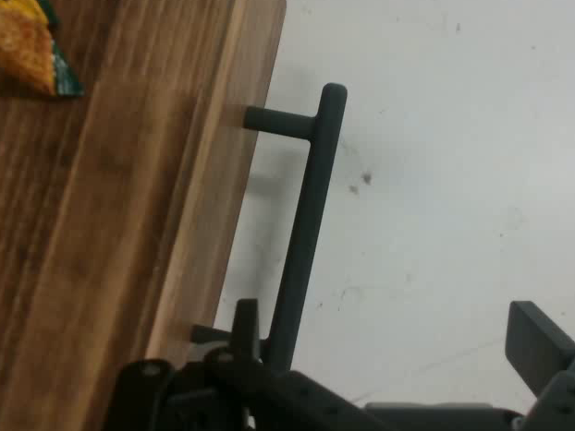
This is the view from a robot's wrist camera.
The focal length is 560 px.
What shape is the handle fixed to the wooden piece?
A straight, round bar

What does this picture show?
A close view from a gripper of a wooden piece with a dark bar handle, above a scuffed white surface, with part of a colourful packet in the top left corner.

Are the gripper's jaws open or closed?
Open

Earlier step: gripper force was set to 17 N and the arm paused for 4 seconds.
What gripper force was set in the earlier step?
17 N

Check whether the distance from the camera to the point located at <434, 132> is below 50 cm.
yes

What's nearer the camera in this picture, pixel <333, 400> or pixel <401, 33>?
pixel <333, 400>

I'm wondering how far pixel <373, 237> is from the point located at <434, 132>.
That's roughly 8.4 cm.

